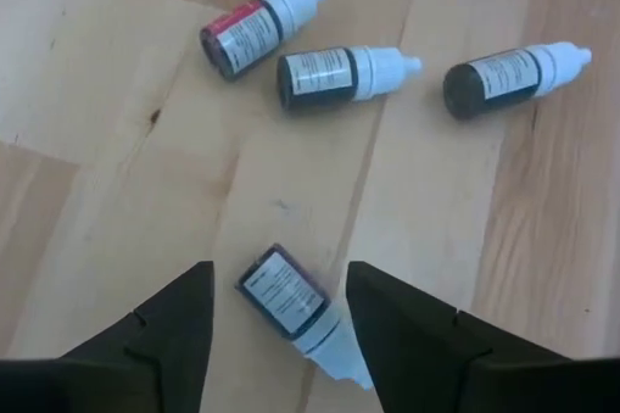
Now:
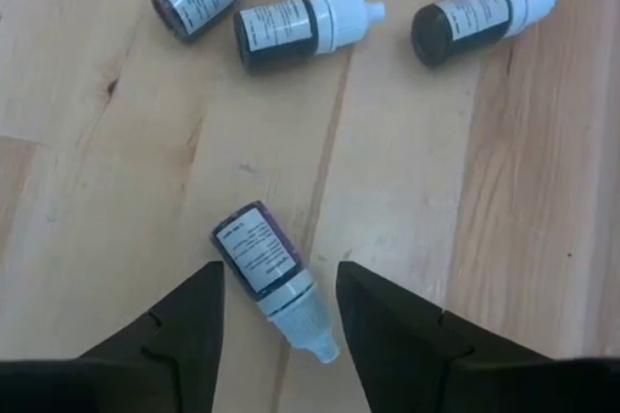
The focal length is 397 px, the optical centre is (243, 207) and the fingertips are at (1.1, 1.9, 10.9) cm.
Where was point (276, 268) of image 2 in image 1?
[306, 307]
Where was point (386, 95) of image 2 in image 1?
[417, 144]
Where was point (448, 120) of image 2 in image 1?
[475, 172]
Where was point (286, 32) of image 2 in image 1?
[328, 79]
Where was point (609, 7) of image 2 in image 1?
out of view
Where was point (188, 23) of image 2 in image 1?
[235, 64]
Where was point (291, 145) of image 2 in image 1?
[324, 185]
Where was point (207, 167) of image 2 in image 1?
[242, 200]
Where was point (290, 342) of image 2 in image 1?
[329, 374]
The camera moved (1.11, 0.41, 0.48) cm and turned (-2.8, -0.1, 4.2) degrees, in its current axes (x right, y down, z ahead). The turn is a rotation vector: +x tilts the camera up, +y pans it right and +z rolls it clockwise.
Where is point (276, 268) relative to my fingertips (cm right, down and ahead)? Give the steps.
Match in image 1: (306, 307)
Lens distortion: small
Without the rotation = (306, 307) rotated by (2.8, 0.1, -4.2) degrees = (312, 282)
Parallax in x = 312 - 276 = 36 px
Pixels from centre = 312 - 243 = 69 px
Depth = (focal length · move right - pixels from centre · move ahead) / parallax = (397 · 1.11 - 69 · 0.48) / 36 = (440.67 - 33.12) / 36 = 407.55 / 36 = 11.3 cm
Right of the camera = (x - centre x) · depth / focal length = (276 - 243) · 11.3 / 397 = 0.9 cm
Down from the camera = (y - centre y) · depth / focal length = (268 - 207) · 11.3 / 397 = 1.7 cm
Offset = (right, down, depth) - fingertips = (0.9, 1.7, 11.3) - (1.1, 1.9, 10.9) = (-0.2, -0.2, 0.4) cm
If I closed now, would that point be between the fingertips? yes
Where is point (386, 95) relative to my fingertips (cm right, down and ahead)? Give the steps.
Match in image 1: (417, 144)
Lens distortion: small
Without the rotation = (417, 144) rotated by (2.8, 0.1, -4.2) degrees = (414, 111)
Parallax in x = 414 - 386 = 28 px
Pixels from centre = 414 - 243 = 171 px
Depth = (focal length · move right - pixels from centre · move ahead) / parallax = (397 · 1.11 - 171 · 0.48) / 28 = (440.67 - 82.08) / 28 = 358.59 / 28 = 12.8 cm
Right of the camera = (x - centre x) · depth / focal length = (386 - 243) · 12.8 / 397 = 4.6 cm
Down from the camera = (y - centre y) · depth / focal length = (95 - 207) · 12.8 / 397 = -3.6 cm
Offset = (right, down, depth) - fingertips = (4.6, -3.6, 12.8) - (1.1, 1.9, 10.9) = (3.5, -5.5, 1.9) cm
If I closed now, would that point be between the fingertips? no
